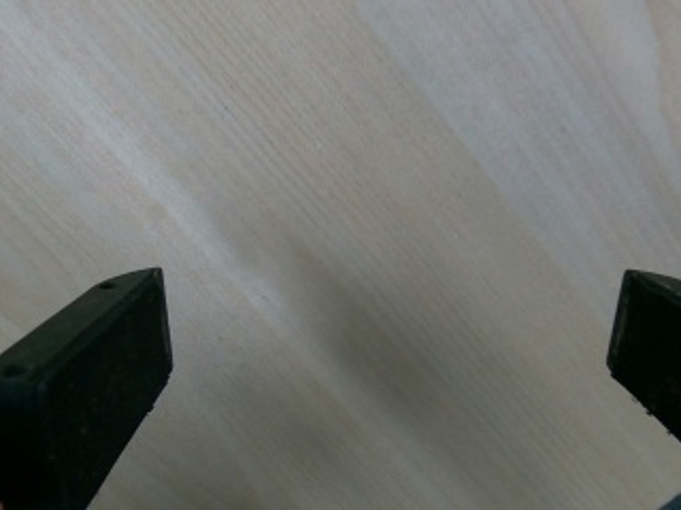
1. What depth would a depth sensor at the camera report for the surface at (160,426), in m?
0.154 meters
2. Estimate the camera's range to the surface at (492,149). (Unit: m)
0.140 meters
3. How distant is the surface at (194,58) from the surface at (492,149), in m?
0.092 meters
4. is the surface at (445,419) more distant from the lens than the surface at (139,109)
Yes
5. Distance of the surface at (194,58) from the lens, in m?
0.133 meters
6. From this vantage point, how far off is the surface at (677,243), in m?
0.147 meters
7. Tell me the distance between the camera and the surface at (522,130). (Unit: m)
0.139 meters
